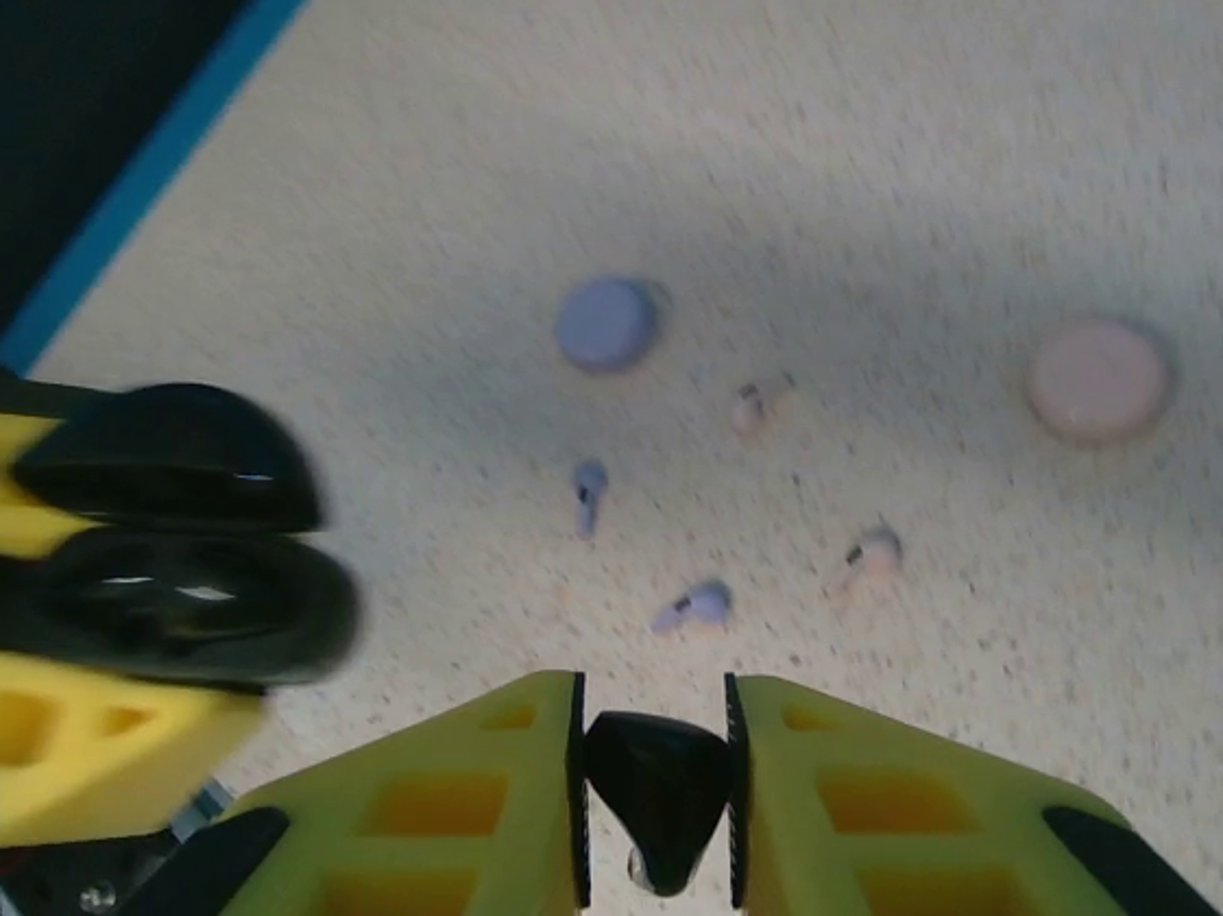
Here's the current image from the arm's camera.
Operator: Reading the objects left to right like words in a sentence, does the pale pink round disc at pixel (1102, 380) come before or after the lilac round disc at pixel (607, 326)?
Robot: after
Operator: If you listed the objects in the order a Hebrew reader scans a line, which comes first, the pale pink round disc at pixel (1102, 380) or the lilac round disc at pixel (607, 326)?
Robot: the pale pink round disc
